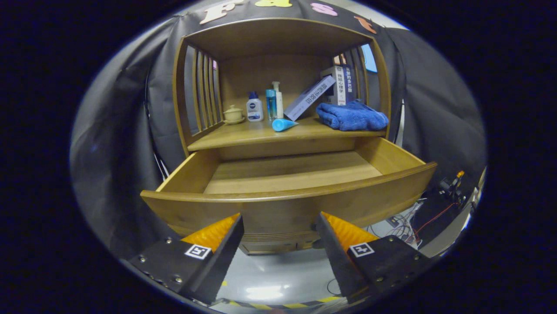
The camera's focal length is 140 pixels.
The 3D distance between the blue tube seen at (x=283, y=125) and the wooden drawer seen at (x=282, y=205) comes to 254 millimeters.
Along the camera's viewing axis, the blue tube seen at (x=283, y=125) is 340 millimeters out.
The depth of the small white bottle seen at (x=254, y=107) is 514 millimeters.
The small beige lidded cup seen at (x=233, y=114) has a depth from the camera of 509 millimeters.
Seen from the camera, of the wooden drawer seen at (x=282, y=205) and the folded blue towel seen at (x=352, y=116) the further one is the folded blue towel.
Looking through the camera, the countertop seen at (x=235, y=138) is about 335 millimeters away.
The vector from the white pump bottle seen at (x=279, y=100) to the countertop seen at (x=235, y=138) has a length of 318 millimeters.
